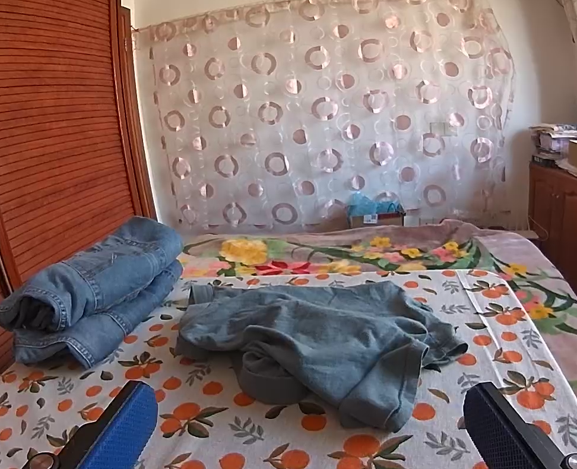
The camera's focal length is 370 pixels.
Query: How far away from the viewer does point 216,74 sit?
Result: 204 cm.
Query: Which sits closer to the camera, point 68,404 or point 195,141, in this frame?
Result: Point 68,404.
Query: Checking: how far is point 509,168 from my camera right now?
Result: Looks like 187 cm.
Query: How far does point 520,34 lie from the point of view of this shot?
Result: It's about 166 cm away.
